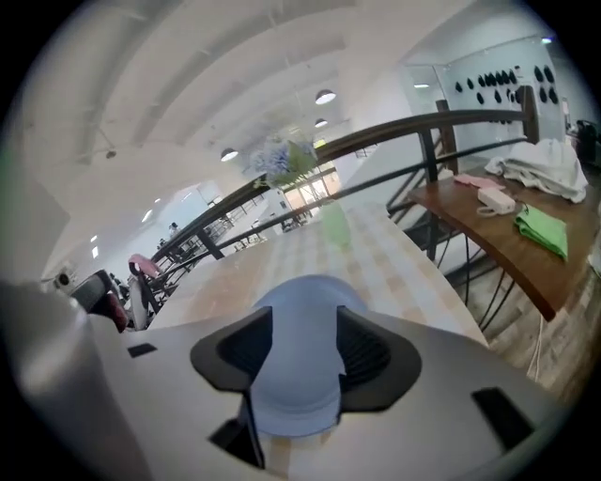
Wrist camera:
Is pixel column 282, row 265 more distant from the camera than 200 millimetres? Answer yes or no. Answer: Yes
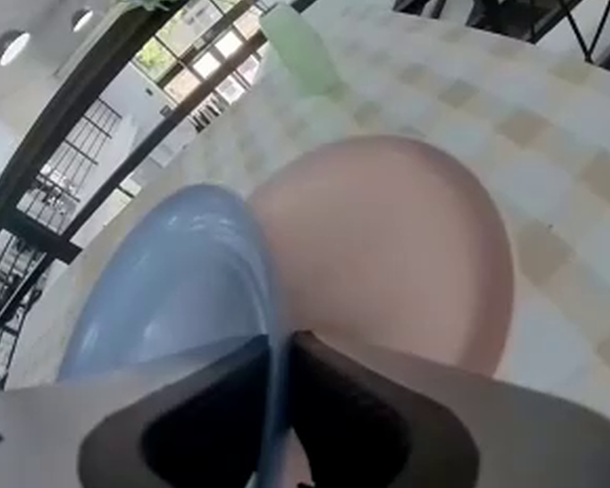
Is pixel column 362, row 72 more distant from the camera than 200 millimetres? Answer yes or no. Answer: Yes
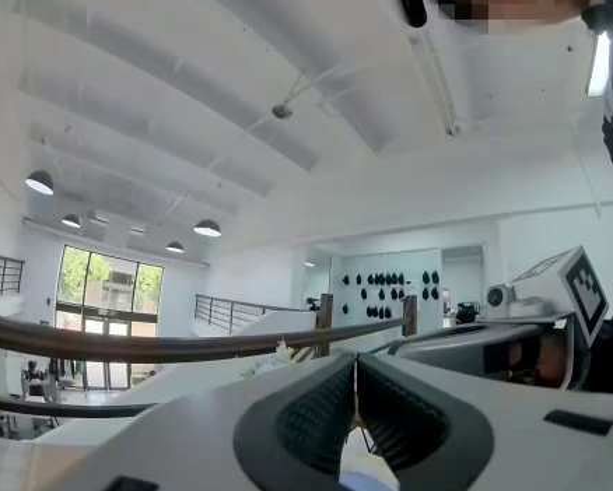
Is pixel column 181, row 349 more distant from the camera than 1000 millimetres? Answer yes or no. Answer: No
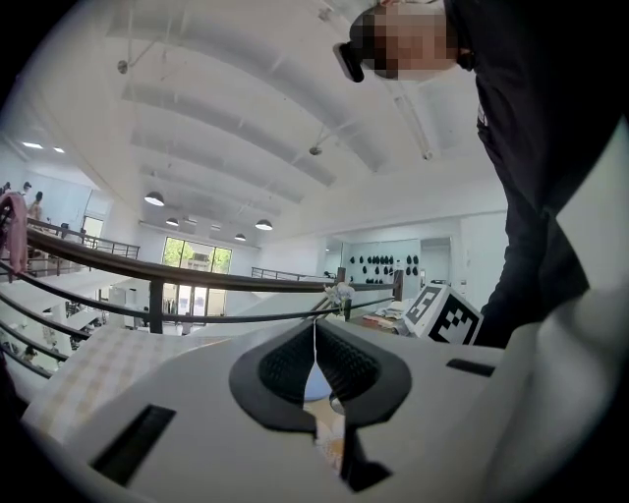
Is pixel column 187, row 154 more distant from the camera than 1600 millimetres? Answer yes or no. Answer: Yes
